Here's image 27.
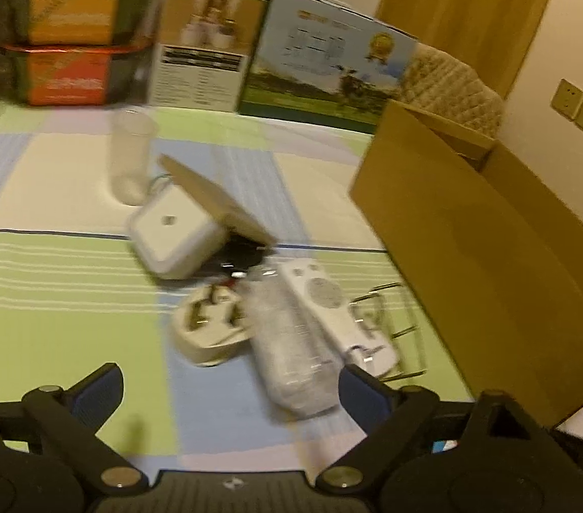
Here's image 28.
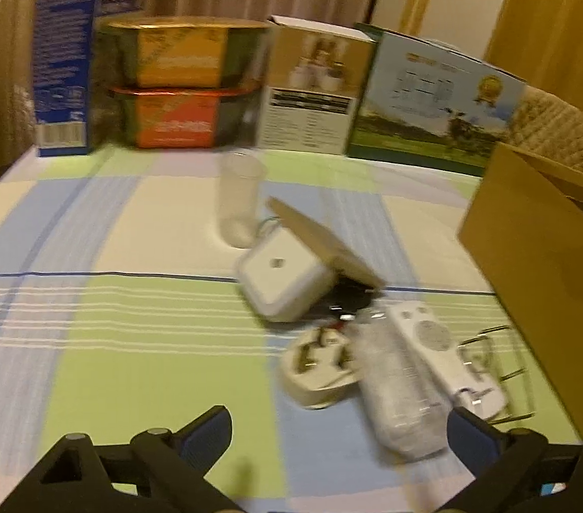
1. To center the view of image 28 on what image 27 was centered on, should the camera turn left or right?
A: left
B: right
B
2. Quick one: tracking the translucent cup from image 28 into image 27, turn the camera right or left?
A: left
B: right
A
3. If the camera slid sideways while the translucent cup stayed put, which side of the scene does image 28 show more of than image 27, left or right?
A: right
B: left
B
